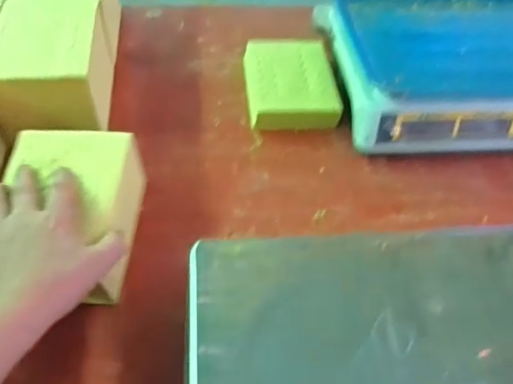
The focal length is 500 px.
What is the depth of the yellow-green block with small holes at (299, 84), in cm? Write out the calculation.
Edges: (245, 89), (338, 89)
Physical span ≈ 12.9 cm
Apparent span = 338 - 245 = 93 px
Distance = focal length · physical span / apparent span = 500 · 12.9 / 93 = 69.4 cm
